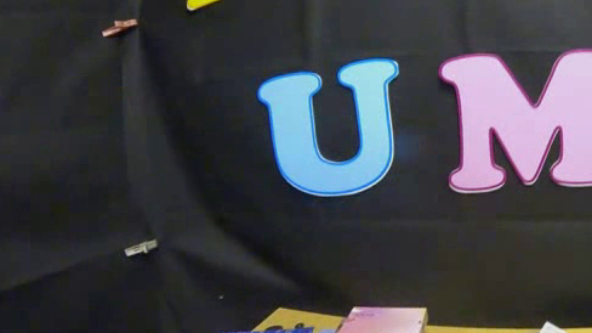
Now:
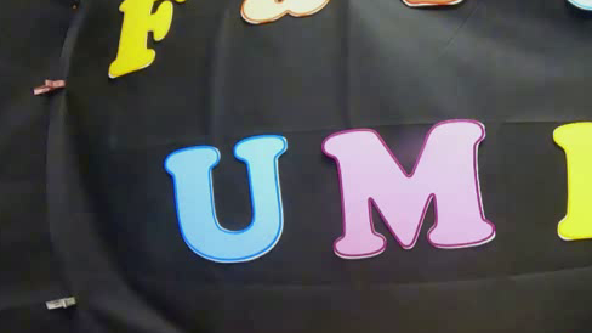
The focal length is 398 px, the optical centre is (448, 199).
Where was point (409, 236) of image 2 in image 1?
[531, 171]
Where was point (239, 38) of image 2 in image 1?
out of view
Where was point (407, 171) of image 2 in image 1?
[532, 101]
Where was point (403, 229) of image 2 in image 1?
[525, 163]
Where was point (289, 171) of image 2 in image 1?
[400, 98]
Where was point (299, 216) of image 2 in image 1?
[411, 146]
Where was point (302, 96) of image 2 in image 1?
[414, 18]
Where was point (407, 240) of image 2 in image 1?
[528, 175]
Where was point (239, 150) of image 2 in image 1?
[344, 75]
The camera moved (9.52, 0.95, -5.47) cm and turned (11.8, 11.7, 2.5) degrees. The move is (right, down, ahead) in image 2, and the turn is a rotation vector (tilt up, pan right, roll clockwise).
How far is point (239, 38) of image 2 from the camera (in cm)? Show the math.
Same point in image 1: out of view, so can't triangulate
Estimated depth ≈ 86.1 cm
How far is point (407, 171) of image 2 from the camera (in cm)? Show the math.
Same point in image 1: (532, 101)
Lens distortion: too large to triangulate
Estimated depth ≈ 88.9 cm
